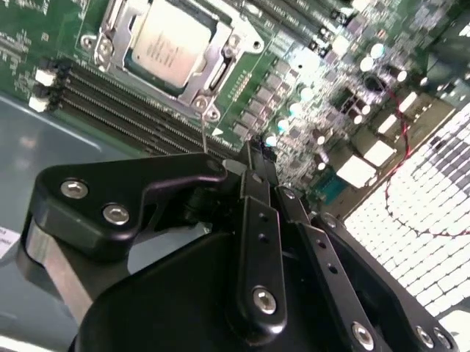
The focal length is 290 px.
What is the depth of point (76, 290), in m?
0.064
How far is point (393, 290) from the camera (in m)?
0.090
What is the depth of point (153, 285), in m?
0.063
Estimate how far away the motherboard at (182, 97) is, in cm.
20.6
